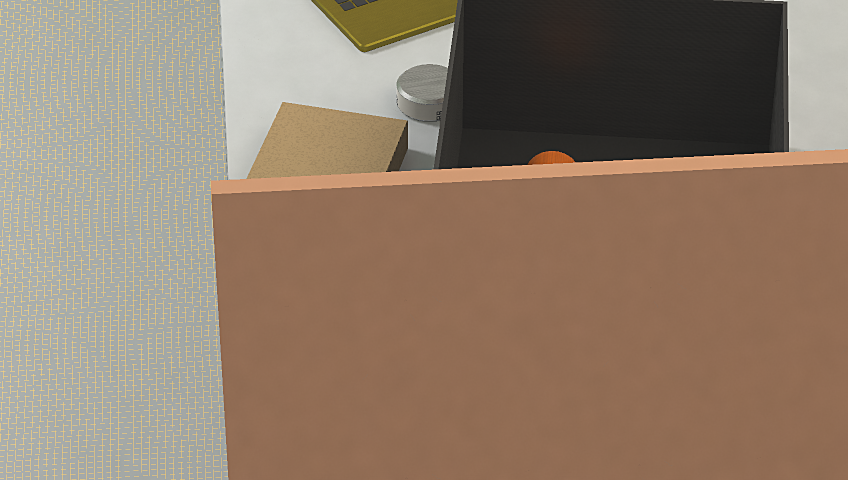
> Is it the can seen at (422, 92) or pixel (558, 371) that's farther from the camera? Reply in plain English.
The can seen at (422, 92), by depth.
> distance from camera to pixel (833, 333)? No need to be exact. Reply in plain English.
Somewhere near 2.8 m.
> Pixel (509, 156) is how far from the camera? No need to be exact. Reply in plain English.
Close to 3.6 m.
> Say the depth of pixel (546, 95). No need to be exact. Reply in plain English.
It's 3.6 m away.
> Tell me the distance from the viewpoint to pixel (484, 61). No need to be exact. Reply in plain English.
Approximately 3.6 m.
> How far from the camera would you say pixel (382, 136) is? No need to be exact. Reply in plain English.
I'd estimate 3.6 m.
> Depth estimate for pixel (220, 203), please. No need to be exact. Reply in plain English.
Estimated at 2.6 m.
